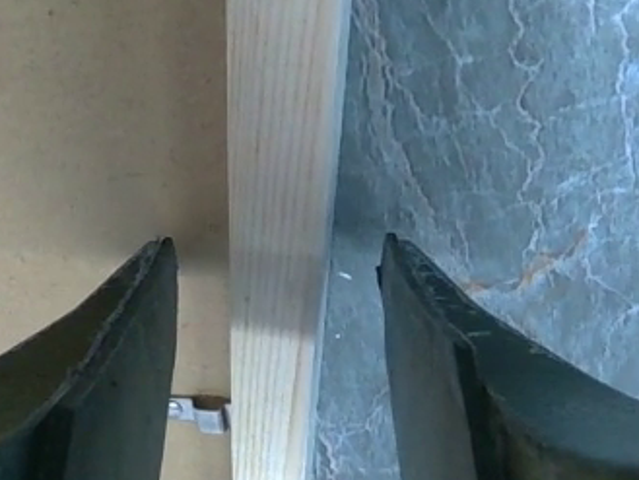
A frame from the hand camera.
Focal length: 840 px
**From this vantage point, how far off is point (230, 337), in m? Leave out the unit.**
0.179

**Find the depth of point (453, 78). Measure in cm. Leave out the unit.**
13.4

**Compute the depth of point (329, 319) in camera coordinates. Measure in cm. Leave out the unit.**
17.3

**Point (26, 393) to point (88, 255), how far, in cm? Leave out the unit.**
9.1

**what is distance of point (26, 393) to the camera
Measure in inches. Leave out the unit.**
3.2

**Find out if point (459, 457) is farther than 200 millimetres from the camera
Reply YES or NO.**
NO.

